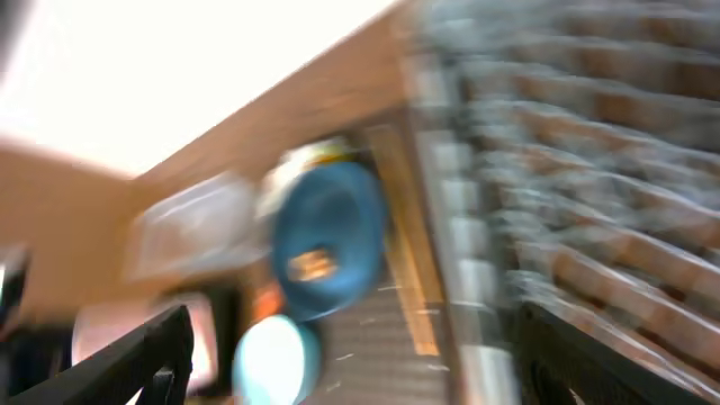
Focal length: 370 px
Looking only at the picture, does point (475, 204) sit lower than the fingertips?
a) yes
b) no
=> b
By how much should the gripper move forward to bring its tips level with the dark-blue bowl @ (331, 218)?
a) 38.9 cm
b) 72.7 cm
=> a
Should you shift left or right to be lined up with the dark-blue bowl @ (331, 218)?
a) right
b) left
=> b
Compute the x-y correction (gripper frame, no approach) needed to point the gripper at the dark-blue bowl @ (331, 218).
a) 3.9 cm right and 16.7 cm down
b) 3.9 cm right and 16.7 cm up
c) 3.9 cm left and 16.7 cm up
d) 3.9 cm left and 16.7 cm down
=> d
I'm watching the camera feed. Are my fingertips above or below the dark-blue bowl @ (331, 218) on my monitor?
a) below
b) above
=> a
